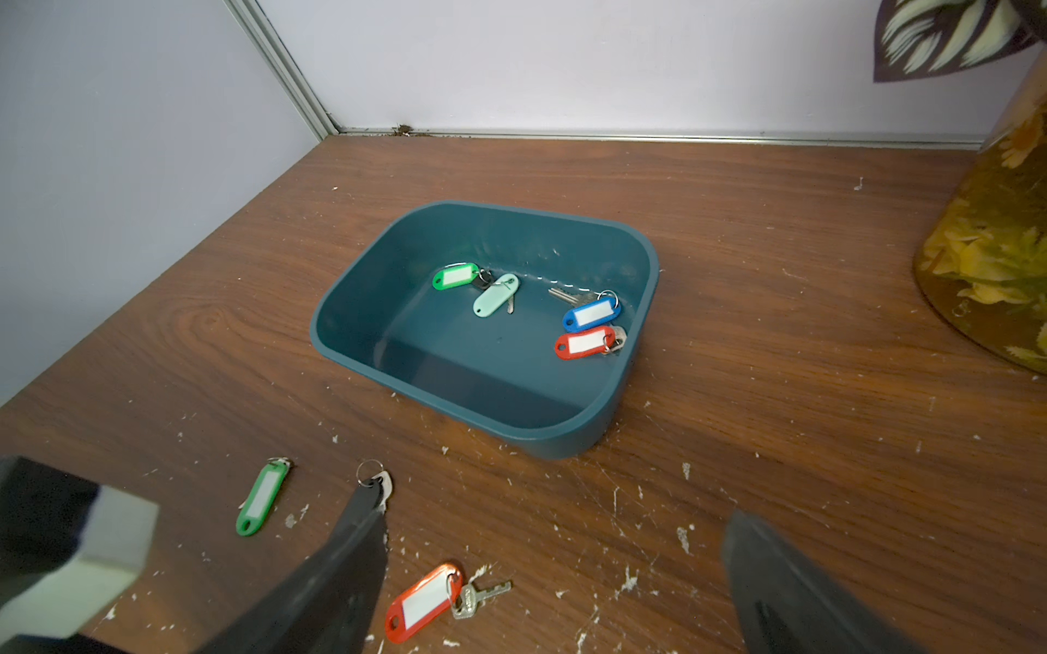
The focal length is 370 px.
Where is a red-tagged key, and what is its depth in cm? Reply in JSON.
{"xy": [587, 344], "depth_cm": 29.3}
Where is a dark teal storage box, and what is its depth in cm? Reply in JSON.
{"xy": [398, 330], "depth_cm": 35.6}
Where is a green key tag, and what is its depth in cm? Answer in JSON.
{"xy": [270, 478], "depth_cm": 29.2}
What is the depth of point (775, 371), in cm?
25.5
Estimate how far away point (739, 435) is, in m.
0.235
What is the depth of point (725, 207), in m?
0.366
